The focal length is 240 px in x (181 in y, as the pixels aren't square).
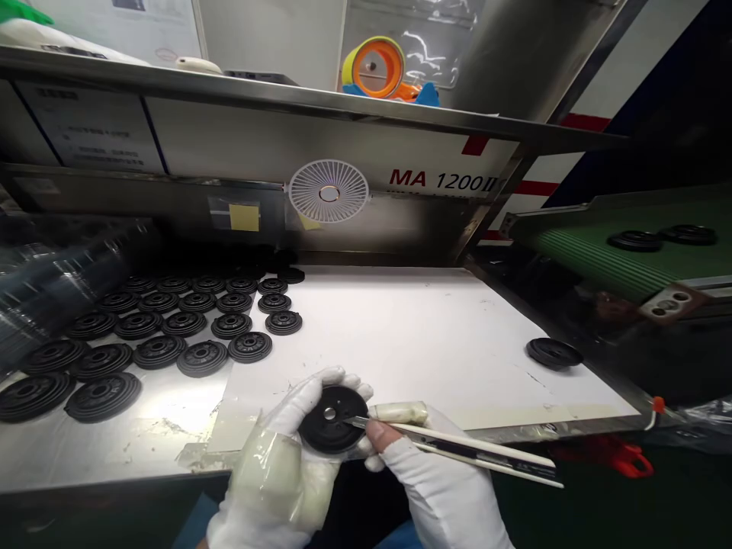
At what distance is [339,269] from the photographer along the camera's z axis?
61.1 centimetres

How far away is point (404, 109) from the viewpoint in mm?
315

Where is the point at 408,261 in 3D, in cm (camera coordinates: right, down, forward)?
(20.6, -8.9, 125.8)

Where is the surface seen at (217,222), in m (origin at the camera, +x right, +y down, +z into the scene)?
(-0.377, -0.174, 0.557)

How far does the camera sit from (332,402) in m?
0.25

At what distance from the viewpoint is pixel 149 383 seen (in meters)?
0.28

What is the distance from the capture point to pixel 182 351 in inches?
12.13

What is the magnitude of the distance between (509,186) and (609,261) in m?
0.32

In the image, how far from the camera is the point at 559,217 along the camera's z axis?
0.70 m

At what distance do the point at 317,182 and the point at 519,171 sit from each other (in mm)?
482

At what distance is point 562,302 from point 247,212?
107.3 cm

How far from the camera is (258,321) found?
1.329 feet

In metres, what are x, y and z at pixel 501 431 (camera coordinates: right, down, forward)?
(0.166, 0.259, 0.329)

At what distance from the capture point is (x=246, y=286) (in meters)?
0.47

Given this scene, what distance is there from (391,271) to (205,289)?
436mm

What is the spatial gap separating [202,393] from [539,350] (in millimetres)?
521

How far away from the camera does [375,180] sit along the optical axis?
642 mm

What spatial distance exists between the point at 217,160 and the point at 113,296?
1.723 ft
